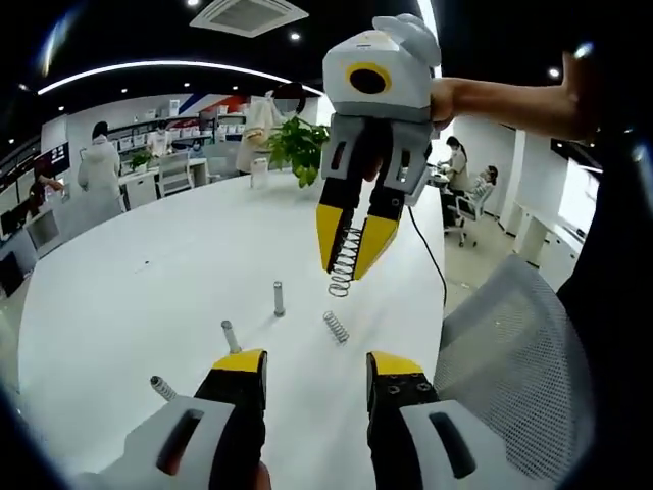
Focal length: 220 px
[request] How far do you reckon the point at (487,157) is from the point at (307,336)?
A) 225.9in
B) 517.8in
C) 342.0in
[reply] A) 225.9in
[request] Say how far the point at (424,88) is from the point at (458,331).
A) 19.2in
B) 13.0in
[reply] B) 13.0in
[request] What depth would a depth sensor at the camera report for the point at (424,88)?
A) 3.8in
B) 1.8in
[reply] A) 3.8in
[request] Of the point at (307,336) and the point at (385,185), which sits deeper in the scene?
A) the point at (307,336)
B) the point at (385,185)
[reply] A) the point at (307,336)
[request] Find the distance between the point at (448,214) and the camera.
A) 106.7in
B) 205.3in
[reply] A) 106.7in
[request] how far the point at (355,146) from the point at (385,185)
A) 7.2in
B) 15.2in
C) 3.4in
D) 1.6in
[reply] D) 1.6in
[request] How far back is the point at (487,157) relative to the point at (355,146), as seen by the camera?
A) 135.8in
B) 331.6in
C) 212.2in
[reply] A) 135.8in
